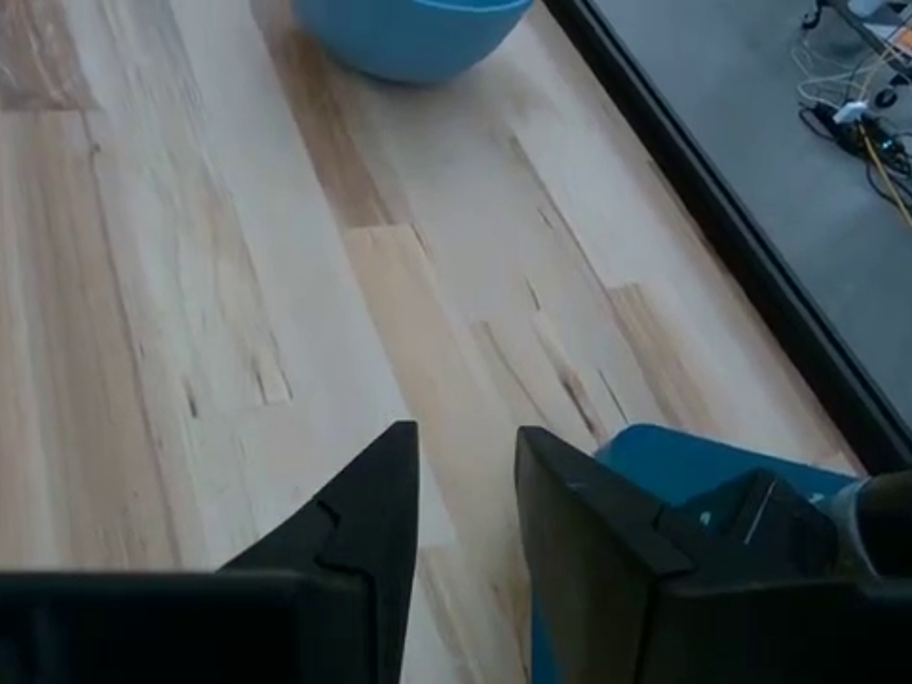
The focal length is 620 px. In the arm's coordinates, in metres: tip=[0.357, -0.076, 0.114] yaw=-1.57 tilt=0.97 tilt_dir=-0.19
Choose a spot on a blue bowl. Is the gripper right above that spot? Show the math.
Blue bowl: pixel (409, 40)
Going straight down, the gripper lands at: (339, 600)
Offset right in the image ≈ 0.006 m
Offset up in the image ≈ 0.252 m
Image right, in the arm's axes = (cos(yaw), sin(yaw)) = (cos(-1.57), sin(-1.57)) = (0.001, -1.000)
Image up, in the arm's axes = (-sin(yaw), cos(yaw)) = (1.000, 0.001)
Move = offset right * image right + offset up * image up = 0.006 * (0.001, -1.000) + 0.252 * (1.000, 0.001) = (0.252, -0.006) m
Goal = tip + move = (0.357, -0.076) + (0.252, -0.006) = (0.609, -0.082) m
Length of the move = sqrt(0.252^2 + (-0.006)^2) = 0.252 m
Lined up (within 0.02 m)? 0.252 >= 0.02, so no
